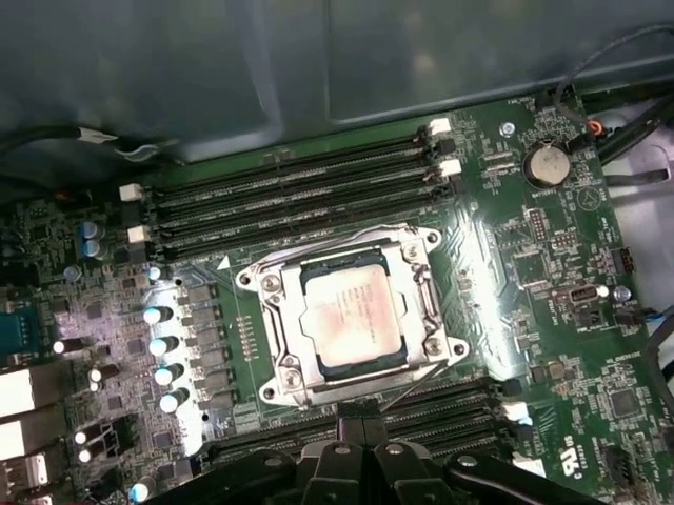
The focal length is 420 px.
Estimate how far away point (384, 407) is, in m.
0.198
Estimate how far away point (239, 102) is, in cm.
16.9
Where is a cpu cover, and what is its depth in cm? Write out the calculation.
Location: (417, 286)
Endpoints: (268, 335), (437, 294)
Apparent size = √((437 - 268)² + (335 - 294)²) = 174 px
Actual size ≈ 8.3 cm
Distance from the camera = focal length × actual size / apparent size = 420 × 8.3 / 174 = 20.0 cm
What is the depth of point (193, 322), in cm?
20.1
